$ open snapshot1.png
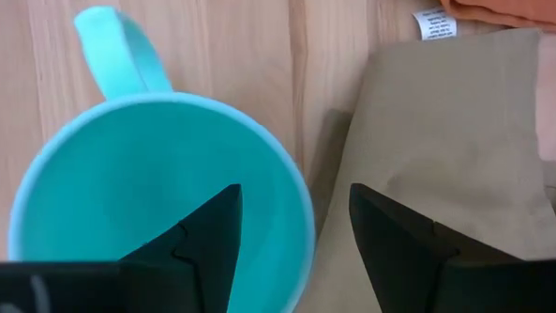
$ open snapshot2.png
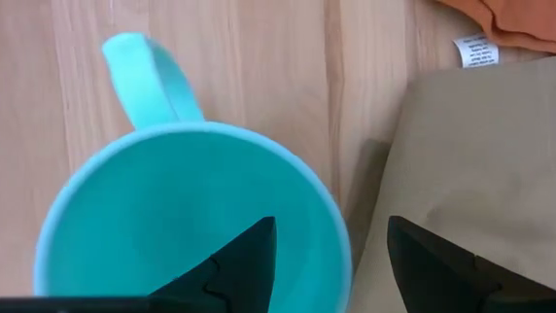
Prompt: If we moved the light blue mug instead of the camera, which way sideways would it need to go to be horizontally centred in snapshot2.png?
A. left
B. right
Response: B

